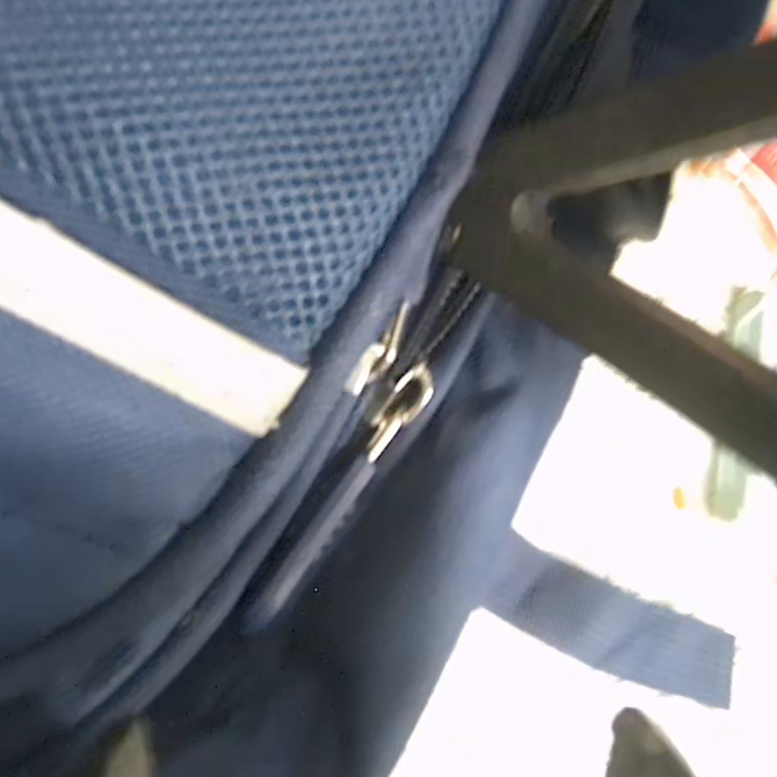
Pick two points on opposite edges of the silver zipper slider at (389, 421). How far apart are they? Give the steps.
True size ≈ 1.7 cm
Opposite edges: (365, 454), (430, 370)
Size in pixels = √((430 − 365)² + (454 − 370)²) = 106 px
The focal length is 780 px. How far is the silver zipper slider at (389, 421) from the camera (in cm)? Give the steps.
Depth = focal length × true size ÷ size in pixels = 780 × 1.7 ÷ 106 = 12.5 cm
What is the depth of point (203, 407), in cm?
10.7
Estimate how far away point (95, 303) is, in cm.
9.6
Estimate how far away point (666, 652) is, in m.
0.24
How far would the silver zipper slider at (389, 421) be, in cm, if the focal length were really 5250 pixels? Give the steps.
Depth = focal length × true size ÷ size in pixels = 5250 × 1.7 ÷ 106 = 84.2 cm
